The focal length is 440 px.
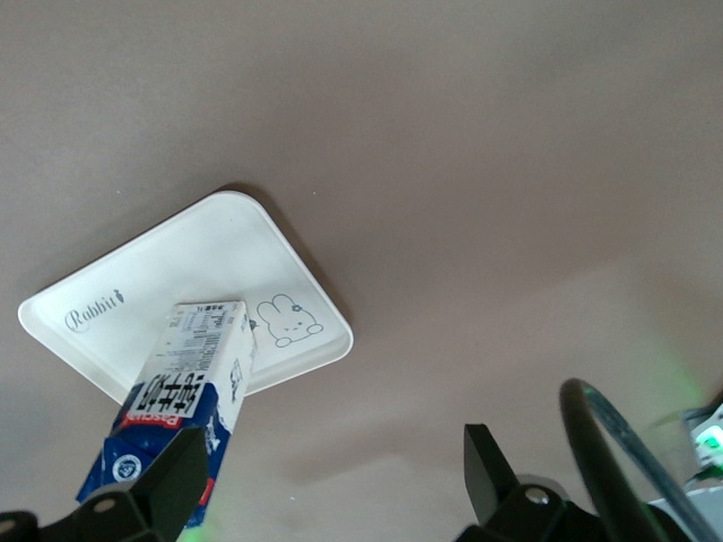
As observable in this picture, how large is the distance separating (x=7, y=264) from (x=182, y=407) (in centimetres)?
25.9

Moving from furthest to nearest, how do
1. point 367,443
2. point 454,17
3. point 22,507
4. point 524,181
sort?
1. point 22,507
2. point 367,443
3. point 524,181
4. point 454,17

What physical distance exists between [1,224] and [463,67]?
0.433 m

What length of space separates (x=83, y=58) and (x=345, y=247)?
0.829 feet

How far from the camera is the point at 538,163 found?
0.364 meters

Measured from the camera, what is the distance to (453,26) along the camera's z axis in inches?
12.18

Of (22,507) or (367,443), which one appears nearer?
(367,443)

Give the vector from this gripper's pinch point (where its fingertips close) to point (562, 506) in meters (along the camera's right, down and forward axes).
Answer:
(0.057, -0.006, -0.063)

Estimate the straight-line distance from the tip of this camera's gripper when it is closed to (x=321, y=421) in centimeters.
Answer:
41.7

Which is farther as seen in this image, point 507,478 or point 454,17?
point 454,17

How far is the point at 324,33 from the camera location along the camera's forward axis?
1.027 ft

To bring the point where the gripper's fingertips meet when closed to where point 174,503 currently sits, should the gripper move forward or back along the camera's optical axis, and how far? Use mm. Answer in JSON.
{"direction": "back", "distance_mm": 40}

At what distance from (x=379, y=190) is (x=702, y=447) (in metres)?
0.541

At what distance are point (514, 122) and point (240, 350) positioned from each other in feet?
1.035

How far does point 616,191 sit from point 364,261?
0.759 feet

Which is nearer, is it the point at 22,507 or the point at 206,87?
the point at 206,87

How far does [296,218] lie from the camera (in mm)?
396

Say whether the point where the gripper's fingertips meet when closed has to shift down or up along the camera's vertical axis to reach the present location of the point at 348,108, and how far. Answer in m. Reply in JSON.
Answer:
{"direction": "up", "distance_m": 0.188}

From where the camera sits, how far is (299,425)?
56.2 centimetres

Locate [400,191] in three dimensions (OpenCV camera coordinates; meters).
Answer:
(0.031, -0.071, 0.380)

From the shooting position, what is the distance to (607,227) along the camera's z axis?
0.397m

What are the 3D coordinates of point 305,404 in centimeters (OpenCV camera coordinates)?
(-7.2, 16.3, 53.9)

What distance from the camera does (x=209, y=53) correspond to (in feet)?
1.054

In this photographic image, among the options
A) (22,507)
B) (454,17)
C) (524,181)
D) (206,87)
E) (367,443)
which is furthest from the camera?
(22,507)

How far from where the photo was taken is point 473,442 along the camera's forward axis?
5.30 inches

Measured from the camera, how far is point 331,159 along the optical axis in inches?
14.38

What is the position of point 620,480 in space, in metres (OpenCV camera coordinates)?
(0.058, 0.047, 0.098)
